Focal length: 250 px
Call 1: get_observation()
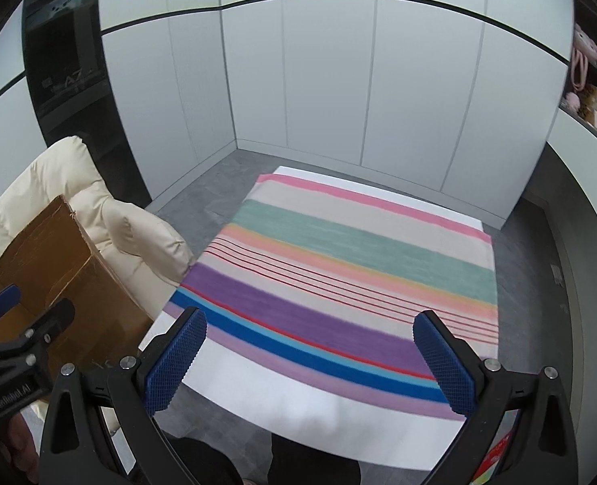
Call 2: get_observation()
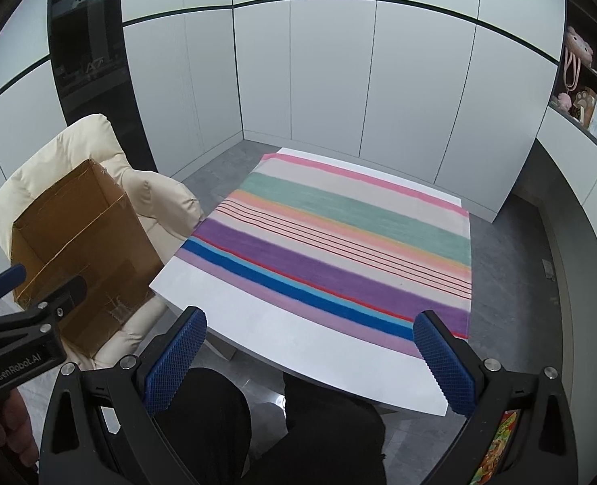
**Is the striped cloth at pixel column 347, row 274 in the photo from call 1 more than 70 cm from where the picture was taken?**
nope

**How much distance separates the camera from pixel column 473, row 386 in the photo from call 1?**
5.2 cm

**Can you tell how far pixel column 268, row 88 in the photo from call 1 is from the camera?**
121.0 cm

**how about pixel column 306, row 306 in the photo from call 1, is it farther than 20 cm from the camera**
yep

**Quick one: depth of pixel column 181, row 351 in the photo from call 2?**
8.3 cm

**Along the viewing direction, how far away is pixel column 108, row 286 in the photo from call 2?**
33.3 cm

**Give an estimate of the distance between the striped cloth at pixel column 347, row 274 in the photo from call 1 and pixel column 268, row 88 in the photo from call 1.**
125.2 cm

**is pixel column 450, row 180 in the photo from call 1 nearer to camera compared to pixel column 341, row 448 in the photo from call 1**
nope

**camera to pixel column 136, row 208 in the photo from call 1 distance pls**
43.8 cm

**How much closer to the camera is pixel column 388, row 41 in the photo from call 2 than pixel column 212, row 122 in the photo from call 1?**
53.3 cm

